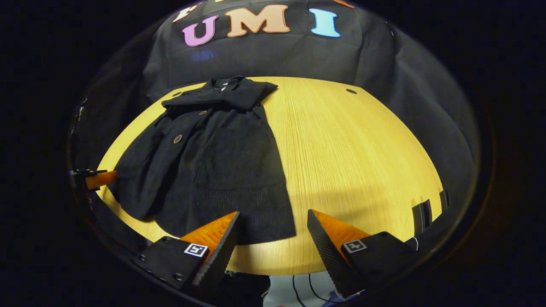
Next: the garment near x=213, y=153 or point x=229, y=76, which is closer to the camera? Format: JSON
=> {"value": "garment near x=213, y=153"}
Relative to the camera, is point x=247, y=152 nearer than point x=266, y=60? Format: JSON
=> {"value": true}
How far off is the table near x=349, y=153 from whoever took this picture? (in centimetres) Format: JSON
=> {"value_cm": 20.9}
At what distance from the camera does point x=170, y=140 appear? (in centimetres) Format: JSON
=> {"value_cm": 20.5}
